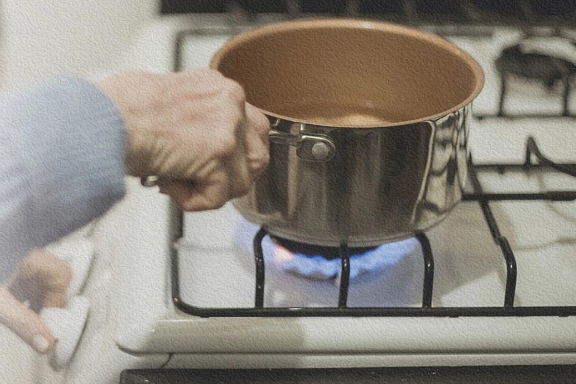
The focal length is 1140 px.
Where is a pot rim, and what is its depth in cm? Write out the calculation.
Position in the image: (359, 25)
Edges: (222, 46), (483, 74)
Span in pixels = sqrt((483 - 222)^2 + (74 - 46)^2) = 262 px
Real span ≈ 18.5 cm
Depth = focal length * real span / span in pixels = 1140 * 18.5 / 262 = 80.5 cm
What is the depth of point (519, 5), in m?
1.019
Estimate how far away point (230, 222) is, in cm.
80.0
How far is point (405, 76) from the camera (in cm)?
83.7
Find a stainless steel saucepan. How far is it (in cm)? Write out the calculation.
Position in the image: (355, 128)
Edges: (225, 45), (460, 195)
Span in pixels = sqrt((460 - 225)^2 + (195 - 45)^2) = 279 px
Real span ≈ 17.5 cm
Depth = focal length * real span / span in pixels = 1140 * 17.5 / 279 = 71.5 cm
